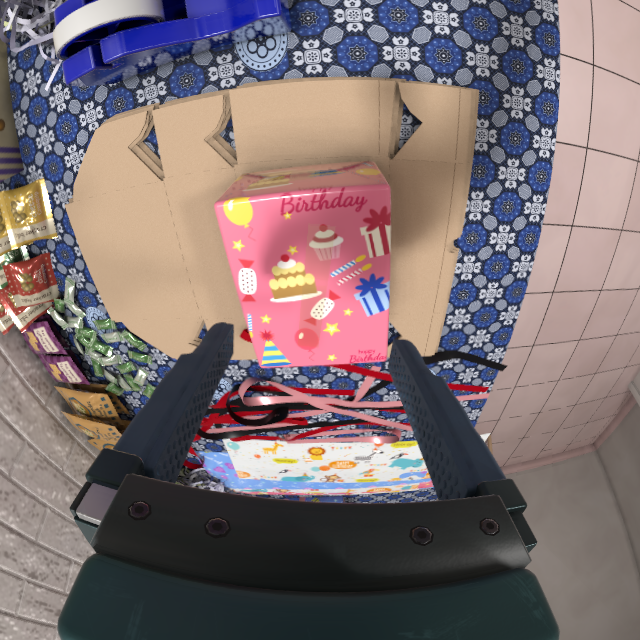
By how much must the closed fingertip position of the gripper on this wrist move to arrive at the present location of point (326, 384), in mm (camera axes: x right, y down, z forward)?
(13, 75, 282)

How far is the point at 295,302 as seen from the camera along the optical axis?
0.254m

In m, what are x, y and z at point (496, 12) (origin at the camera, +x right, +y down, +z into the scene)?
(0.149, -0.260, 0.164)

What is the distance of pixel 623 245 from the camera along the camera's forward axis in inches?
39.47

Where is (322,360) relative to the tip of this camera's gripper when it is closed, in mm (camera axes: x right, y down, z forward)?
(6, 23, 126)

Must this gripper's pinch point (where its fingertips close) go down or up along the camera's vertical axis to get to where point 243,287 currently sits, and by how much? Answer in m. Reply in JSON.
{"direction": "up", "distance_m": 0.038}

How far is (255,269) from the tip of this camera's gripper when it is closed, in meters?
0.095

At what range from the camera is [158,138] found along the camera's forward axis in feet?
0.788

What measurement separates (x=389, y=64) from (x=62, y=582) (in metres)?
0.865

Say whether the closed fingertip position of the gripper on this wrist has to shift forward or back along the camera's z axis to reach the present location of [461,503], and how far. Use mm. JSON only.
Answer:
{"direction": "back", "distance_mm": 110}

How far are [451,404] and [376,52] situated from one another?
0.262 m

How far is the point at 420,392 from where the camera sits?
120mm

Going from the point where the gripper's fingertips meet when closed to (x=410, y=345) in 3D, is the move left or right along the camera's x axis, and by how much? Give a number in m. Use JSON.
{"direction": "right", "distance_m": 0.048}

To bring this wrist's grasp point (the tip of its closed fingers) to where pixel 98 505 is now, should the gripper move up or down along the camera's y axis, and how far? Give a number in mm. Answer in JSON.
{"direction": "down", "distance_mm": 27}

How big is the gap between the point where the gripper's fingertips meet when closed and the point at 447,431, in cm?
8.6

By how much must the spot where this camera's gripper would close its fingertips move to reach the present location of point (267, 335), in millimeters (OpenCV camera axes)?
(-40, 0, 108)

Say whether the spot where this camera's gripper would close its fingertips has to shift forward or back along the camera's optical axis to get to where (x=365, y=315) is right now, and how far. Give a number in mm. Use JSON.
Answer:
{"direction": "forward", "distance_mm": 93}

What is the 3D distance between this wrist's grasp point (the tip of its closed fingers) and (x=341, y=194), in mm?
100

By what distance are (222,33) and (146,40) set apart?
0.172 ft

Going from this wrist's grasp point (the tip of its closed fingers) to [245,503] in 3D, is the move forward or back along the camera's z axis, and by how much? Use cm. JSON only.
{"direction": "back", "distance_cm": 11.3}
